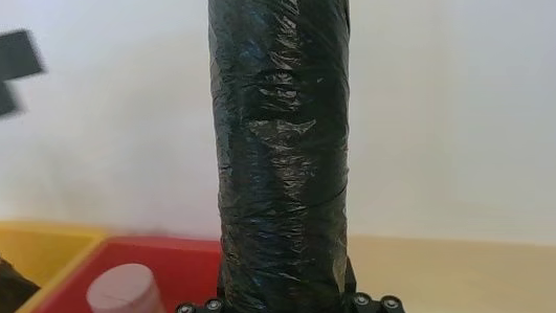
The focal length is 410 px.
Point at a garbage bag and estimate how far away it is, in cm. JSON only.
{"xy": [280, 30], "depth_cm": 11.0}
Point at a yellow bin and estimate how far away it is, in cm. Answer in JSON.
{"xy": [44, 251], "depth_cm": 43.6}
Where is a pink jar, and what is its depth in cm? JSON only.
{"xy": [124, 297], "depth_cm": 30.3}
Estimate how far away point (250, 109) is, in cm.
11.8
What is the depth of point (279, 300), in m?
0.13
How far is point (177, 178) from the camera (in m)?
0.38
